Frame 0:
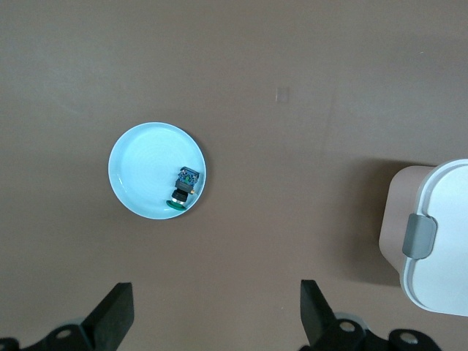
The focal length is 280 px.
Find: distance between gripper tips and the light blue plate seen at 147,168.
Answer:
approximately 42.1 centimeters
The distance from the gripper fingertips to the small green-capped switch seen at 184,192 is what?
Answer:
approximately 37.6 centimeters
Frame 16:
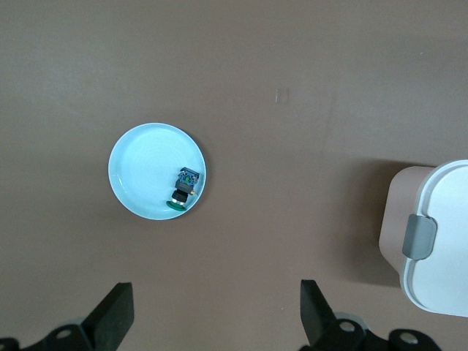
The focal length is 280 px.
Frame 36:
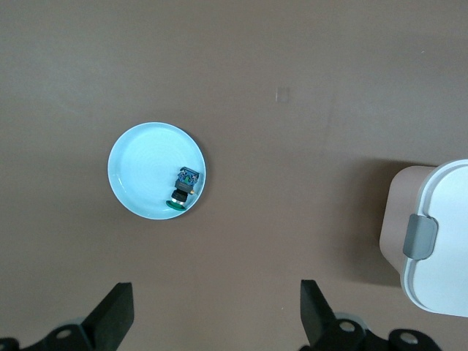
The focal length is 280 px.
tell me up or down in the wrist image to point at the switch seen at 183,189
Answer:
up
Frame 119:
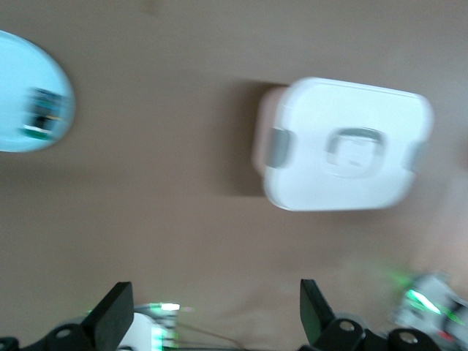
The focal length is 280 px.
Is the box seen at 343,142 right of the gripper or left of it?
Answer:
right
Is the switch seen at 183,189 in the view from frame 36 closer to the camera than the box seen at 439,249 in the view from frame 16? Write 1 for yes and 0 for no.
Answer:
0
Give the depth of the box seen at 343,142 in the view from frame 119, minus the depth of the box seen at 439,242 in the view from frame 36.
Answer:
10.5 centimeters
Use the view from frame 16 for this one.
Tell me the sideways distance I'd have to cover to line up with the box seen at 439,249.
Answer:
right 30.6 centimeters
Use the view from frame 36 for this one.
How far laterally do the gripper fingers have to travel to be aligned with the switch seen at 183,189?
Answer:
left 8.7 centimeters
